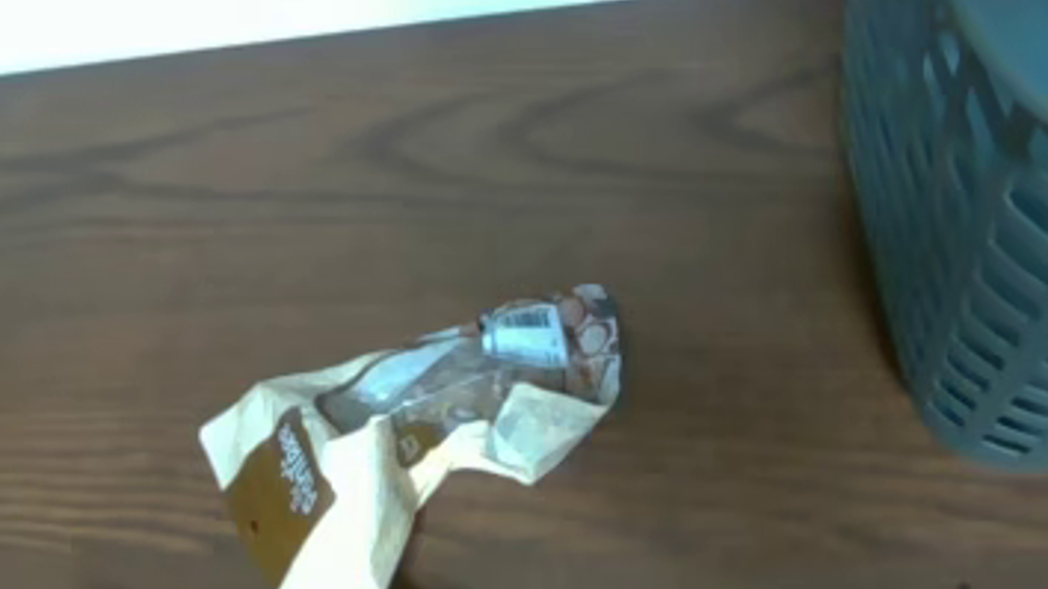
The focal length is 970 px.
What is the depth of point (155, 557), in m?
0.496
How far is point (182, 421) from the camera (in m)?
0.530
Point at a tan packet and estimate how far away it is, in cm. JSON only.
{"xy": [338, 442], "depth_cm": 43.8}
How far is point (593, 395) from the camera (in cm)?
43.5
